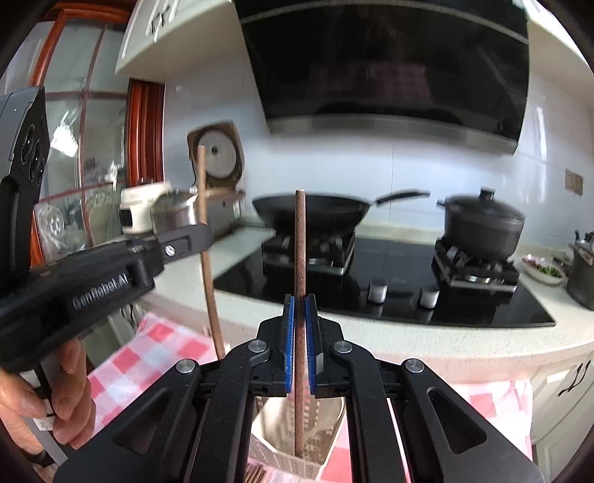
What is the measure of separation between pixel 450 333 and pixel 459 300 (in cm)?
12.0

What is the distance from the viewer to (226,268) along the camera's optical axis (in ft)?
1.850

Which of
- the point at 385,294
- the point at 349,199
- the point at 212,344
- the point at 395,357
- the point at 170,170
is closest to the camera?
the point at 395,357

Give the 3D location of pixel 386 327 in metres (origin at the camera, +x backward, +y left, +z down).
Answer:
(-0.342, -0.145, 0.135)

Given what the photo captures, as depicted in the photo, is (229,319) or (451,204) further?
(451,204)

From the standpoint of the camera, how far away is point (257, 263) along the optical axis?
1.909 ft

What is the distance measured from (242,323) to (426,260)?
51.8 cm

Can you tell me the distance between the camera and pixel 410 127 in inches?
24.40

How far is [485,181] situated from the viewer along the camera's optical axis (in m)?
0.625

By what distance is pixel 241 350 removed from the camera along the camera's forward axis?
75 mm

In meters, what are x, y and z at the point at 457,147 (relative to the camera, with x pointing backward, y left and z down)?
(-0.630, -0.577, -0.356)

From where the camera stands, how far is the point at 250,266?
0.566 metres

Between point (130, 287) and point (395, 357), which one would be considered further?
point (395, 357)

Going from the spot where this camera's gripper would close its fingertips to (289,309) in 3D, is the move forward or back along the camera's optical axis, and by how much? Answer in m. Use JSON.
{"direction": "back", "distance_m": 0.023}

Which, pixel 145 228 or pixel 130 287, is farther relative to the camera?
pixel 145 228

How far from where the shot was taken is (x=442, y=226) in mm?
744

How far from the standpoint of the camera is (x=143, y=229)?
30.58 inches

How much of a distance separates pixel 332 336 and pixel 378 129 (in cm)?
78.8

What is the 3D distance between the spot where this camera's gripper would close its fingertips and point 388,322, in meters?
0.287

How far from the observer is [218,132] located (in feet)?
2.526

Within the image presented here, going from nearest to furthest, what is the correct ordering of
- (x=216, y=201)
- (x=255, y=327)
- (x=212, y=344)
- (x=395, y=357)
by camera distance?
(x=395, y=357)
(x=255, y=327)
(x=212, y=344)
(x=216, y=201)

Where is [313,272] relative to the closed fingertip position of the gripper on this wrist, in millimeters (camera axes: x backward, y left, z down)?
(-405, -34, 25)

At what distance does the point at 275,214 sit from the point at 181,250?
39.9 centimetres

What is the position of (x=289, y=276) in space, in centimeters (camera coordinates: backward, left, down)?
(-51.8, 2.0, 6.9)

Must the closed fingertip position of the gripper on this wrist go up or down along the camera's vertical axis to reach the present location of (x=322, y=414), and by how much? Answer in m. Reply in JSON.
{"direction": "down", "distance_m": 0.147}

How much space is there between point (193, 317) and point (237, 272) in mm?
160

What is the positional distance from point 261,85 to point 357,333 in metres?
0.753
